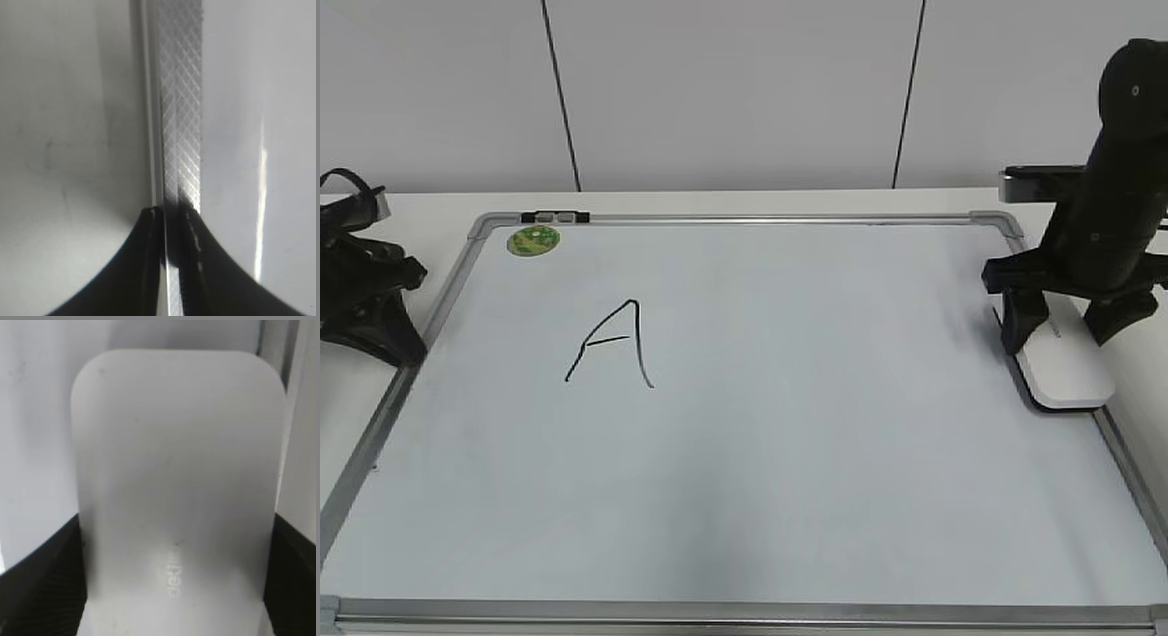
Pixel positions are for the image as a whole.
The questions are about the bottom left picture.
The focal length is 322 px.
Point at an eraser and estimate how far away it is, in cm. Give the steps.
Position in the image: (175, 452)
Edge pixels: (79, 492), (275, 492)
Size in the image = 275 - 79 = 196 px
True size ≈ 5.9 cm
Depth = focal length · true size / size in the image = 322 · 5.9 / 196 = 9.7 cm
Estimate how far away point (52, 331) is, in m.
0.139
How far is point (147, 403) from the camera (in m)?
0.088
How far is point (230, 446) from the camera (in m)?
0.091
